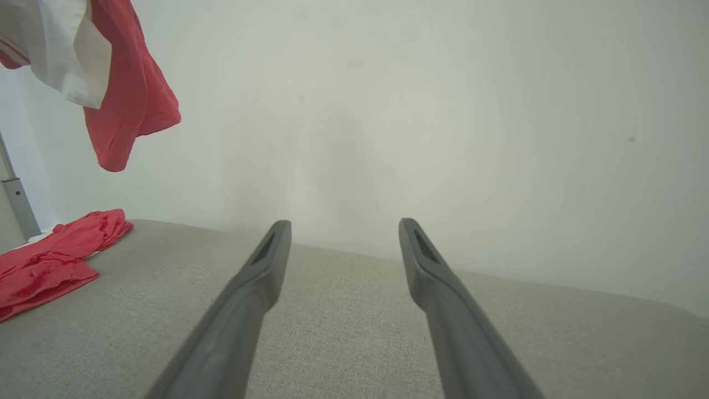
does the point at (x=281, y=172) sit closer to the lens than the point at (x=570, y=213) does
No
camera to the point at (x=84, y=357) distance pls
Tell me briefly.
The point at (x=84, y=357) is at a depth of 23.9 cm.
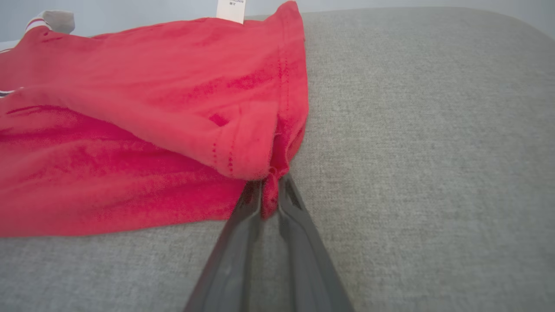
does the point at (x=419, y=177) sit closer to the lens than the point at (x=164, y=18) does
Yes
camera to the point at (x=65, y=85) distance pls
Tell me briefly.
The point at (x=65, y=85) is at a depth of 14.7 cm.
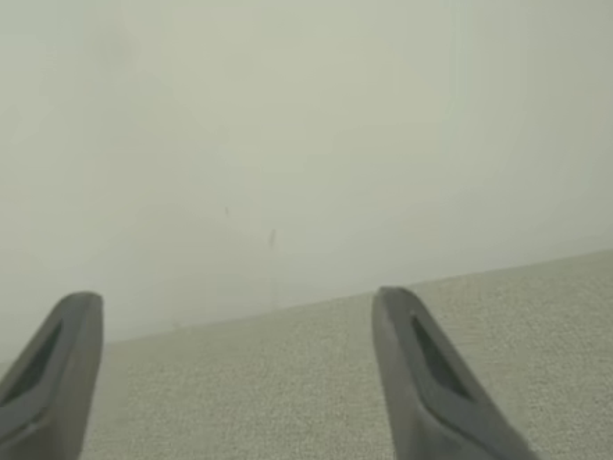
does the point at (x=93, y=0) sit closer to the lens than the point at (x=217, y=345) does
No
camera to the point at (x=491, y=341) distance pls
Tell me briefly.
The point at (x=491, y=341) is at a depth of 38.5 cm.
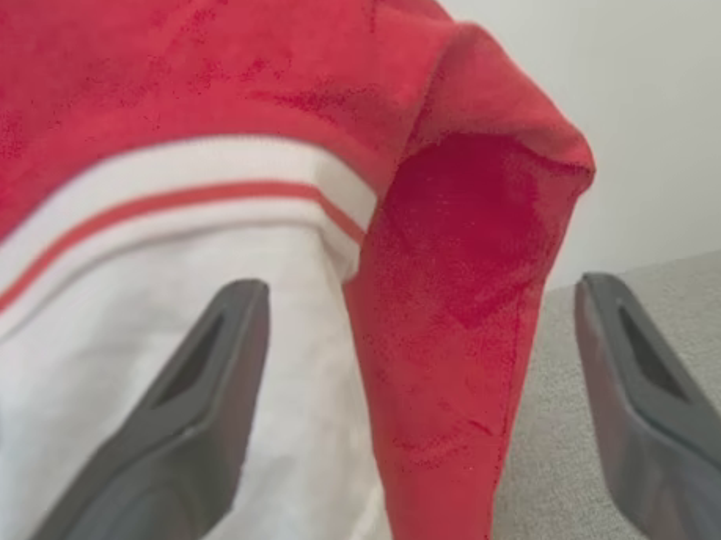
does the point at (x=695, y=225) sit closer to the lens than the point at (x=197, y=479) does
No
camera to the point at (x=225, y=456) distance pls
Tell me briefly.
The point at (x=225, y=456) is at a depth of 9.3 cm.
